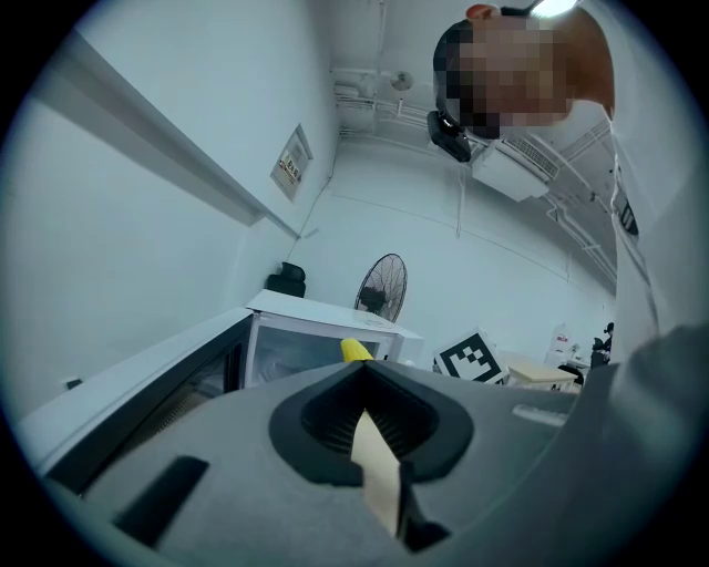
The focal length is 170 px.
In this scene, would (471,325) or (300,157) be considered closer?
(300,157)

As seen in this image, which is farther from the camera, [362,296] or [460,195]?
[460,195]

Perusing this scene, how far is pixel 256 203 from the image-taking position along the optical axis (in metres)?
1.008

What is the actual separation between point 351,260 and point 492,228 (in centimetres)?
190.3

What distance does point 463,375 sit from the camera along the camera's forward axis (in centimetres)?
14.8

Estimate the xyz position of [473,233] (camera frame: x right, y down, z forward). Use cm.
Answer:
(145.7, -60.9, 181.6)

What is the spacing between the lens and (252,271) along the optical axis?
3.956 feet

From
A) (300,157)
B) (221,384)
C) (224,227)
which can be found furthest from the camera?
(300,157)

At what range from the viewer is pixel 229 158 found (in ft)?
2.040

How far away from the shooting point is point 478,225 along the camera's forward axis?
5.967ft

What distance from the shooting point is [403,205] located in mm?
1851

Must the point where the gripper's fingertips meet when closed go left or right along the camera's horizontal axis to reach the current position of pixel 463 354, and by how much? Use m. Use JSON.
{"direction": "right", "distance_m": 0.110}

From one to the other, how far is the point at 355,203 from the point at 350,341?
1.893 m

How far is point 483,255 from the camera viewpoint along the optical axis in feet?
5.904

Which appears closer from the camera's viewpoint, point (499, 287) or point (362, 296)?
point (362, 296)

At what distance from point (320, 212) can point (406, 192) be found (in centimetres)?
105.6

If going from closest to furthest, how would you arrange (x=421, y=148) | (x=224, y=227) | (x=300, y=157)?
(x=224, y=227), (x=300, y=157), (x=421, y=148)

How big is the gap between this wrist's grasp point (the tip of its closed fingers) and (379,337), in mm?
304

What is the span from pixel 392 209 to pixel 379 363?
2007mm

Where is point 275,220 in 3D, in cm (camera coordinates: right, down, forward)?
(-69.5, -51.5, 129.3)

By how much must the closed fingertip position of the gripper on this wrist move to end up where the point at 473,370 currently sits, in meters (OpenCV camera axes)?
(0.116, 0.042, 0.036)

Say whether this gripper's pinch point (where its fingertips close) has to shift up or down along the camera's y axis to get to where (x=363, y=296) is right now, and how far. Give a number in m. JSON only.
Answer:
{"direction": "down", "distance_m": 0.064}

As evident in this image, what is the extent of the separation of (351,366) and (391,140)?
8.550 feet

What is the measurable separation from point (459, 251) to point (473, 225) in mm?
441

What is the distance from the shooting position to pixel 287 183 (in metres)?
1.258

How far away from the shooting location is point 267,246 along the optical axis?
1312 mm

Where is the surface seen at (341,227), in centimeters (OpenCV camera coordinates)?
(-17.8, -61.8, 185.6)
